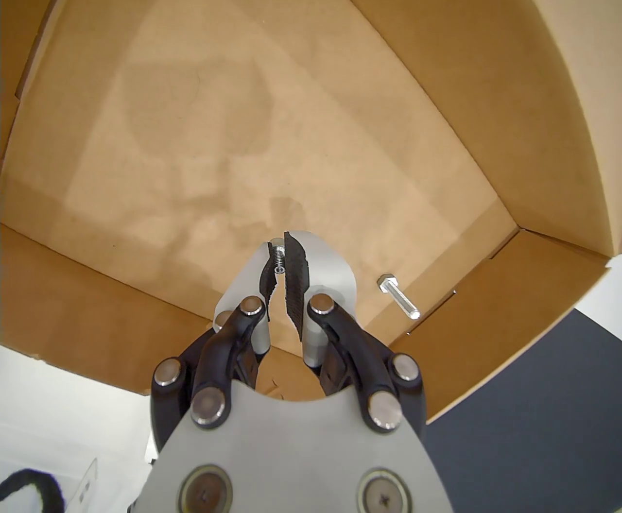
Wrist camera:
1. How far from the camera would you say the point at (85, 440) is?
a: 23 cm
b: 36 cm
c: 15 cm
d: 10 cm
a
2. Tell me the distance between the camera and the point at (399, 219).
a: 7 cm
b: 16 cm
b
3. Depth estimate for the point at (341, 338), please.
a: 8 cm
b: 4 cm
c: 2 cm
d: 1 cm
a
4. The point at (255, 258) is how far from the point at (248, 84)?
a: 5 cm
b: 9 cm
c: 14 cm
b
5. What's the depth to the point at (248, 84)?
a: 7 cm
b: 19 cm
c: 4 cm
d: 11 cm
d
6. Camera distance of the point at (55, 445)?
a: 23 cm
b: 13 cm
a
